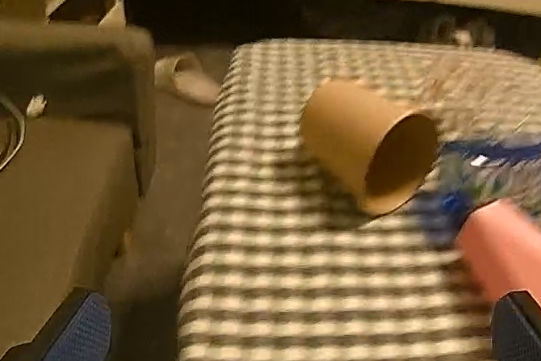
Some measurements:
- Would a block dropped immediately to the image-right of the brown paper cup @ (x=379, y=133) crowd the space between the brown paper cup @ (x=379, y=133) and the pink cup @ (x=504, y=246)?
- yes
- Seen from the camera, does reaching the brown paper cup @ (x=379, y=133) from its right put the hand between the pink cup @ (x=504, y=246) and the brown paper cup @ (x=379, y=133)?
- yes
